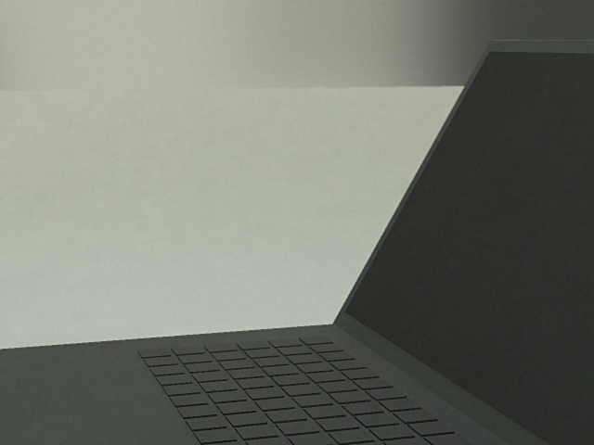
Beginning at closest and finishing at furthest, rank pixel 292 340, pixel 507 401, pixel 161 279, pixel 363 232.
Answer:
pixel 507 401 → pixel 292 340 → pixel 161 279 → pixel 363 232

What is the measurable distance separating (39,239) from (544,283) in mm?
691

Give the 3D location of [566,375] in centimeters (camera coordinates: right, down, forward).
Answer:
(11.4, 6.4, 51.7)

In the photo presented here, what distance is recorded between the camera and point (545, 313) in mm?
555

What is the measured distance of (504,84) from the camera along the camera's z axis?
711 millimetres

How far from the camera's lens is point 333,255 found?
1.065m

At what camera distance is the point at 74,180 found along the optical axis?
1.649 meters

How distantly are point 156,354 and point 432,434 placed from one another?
0.197 m

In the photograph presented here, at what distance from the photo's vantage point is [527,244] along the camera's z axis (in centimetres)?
59.9

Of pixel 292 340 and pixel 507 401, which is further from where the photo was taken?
pixel 292 340

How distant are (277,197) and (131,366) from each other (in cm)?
80.3

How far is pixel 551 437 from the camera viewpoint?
50.5 cm

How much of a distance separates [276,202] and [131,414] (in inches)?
33.31

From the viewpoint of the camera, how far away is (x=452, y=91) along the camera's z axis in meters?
4.353

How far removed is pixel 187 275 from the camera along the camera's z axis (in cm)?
97.7

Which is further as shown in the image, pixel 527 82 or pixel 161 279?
pixel 161 279

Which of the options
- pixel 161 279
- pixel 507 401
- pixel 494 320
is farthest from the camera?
pixel 161 279

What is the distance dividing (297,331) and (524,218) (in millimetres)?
182

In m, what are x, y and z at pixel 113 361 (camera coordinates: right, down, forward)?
(-0.101, 0.076, 0.672)

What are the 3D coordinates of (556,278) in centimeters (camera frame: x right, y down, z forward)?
(11.9, 2.6, 56.1)

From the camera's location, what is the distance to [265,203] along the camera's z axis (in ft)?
4.608
